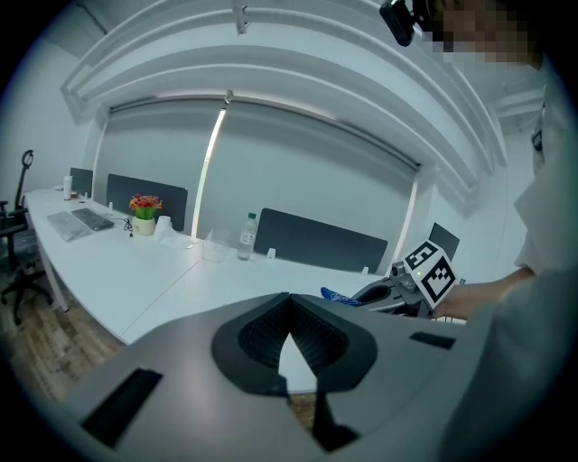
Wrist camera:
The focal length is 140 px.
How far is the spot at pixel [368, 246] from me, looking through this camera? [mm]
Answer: 753
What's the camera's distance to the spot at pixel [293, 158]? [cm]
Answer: 89.4
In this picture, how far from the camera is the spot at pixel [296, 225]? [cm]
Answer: 67.7
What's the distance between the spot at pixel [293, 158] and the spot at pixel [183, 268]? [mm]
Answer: 895
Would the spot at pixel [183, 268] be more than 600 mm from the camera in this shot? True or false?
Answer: False.
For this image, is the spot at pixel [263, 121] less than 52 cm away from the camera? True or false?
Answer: False.
